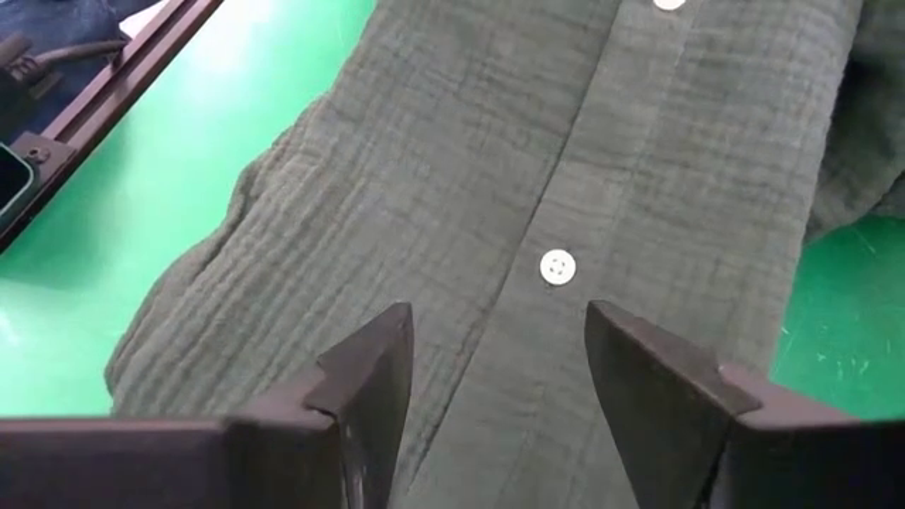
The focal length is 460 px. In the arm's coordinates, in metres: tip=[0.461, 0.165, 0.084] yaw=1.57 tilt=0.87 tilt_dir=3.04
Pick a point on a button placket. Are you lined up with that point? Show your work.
Button placket: at (559, 266)
Where the gripper would land if lowered straight down: (478, 365)
Error right in the picture ≈ 0.024 m
Error up in the picture ≈ 0.029 m
Picture right, in the arm's axes = (cos(yaw), sin(yaw)) = (cos(1.57), sin(1.57)) = (0.001, 1.000)
Picture up, in the arm's axes = (-sin(yaw), cos(yaw)) = (-1.000, 0.001)
Move = error right × picture right + error up × picture up = 0.024 × (0.001, 1.000) + 0.029 × (-1.000, 0.001) = (-0.029, 0.024) m
Target = tip + move = (0.461, 0.165) + (-0.029, 0.024) = (0.432, 0.189) m
Length of the move = √((-0.029)² + 0.024²) = 0.038 m
Lined up (within 0.02 m)? 0.038 ≥ 0.02, so no
